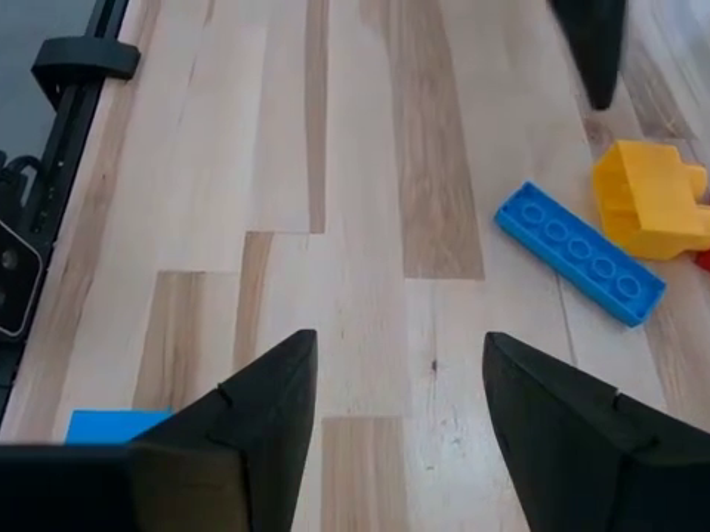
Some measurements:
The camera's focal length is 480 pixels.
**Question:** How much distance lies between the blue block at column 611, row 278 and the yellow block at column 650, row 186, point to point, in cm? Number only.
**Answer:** 5.9

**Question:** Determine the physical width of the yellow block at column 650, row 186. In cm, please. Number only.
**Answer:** 6.2

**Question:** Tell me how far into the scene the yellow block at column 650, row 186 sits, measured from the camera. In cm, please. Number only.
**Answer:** 27.2

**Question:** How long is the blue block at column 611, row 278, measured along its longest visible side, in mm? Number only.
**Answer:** 98

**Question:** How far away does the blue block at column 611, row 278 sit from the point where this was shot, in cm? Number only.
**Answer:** 26.5

